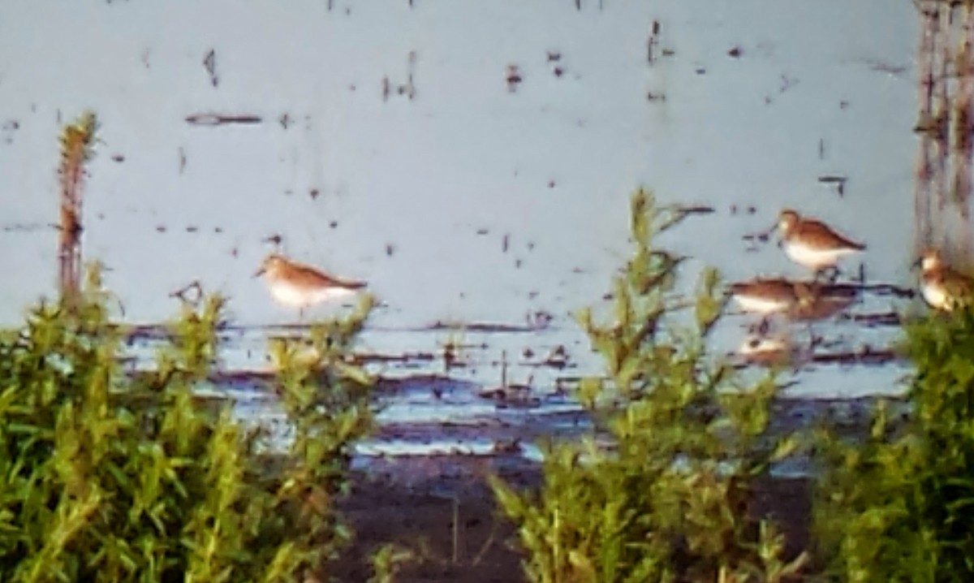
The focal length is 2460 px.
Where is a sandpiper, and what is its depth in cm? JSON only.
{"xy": [302, 282], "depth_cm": 409.2}
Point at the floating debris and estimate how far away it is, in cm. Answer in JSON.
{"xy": [222, 119], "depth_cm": 409.4}
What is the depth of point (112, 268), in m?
4.090
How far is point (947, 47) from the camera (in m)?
4.135
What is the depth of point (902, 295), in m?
4.155
